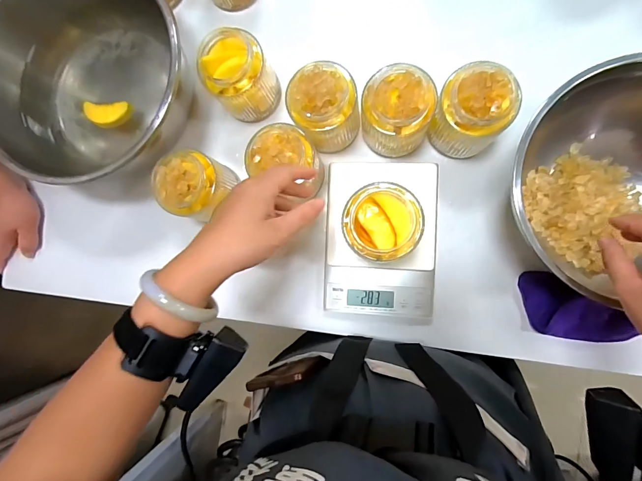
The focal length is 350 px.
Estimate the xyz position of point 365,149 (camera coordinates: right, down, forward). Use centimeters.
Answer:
(6.5, -13.1, 50.3)

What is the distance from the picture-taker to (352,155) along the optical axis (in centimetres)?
50.5

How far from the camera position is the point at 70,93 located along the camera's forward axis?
539 millimetres

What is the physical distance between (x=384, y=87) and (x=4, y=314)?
1.126 meters

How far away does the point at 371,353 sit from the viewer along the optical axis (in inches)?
15.63

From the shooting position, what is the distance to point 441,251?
49.6 centimetres

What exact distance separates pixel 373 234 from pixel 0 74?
55.9 cm

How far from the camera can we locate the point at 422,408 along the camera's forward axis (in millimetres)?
310

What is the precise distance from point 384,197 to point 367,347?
6.98 inches

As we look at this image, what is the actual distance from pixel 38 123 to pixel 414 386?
62.4 centimetres

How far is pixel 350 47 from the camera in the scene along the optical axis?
608 millimetres

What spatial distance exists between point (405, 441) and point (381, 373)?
8.3 cm

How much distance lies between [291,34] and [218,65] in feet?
0.703

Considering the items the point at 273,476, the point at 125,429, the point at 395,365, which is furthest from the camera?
the point at 395,365

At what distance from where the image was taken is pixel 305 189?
0.376 meters

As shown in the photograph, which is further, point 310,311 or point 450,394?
point 310,311

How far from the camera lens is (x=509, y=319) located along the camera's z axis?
1.550 feet

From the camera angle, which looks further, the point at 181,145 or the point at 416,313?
the point at 181,145

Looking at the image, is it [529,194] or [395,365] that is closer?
[395,365]

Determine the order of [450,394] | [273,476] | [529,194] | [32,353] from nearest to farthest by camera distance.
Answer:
[273,476] → [450,394] → [529,194] → [32,353]

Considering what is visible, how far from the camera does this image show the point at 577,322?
43.6 cm

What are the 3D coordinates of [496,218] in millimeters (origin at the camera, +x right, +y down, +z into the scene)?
(239, -30, 475)

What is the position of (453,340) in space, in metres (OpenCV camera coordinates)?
(0.186, 0.140, 0.489)
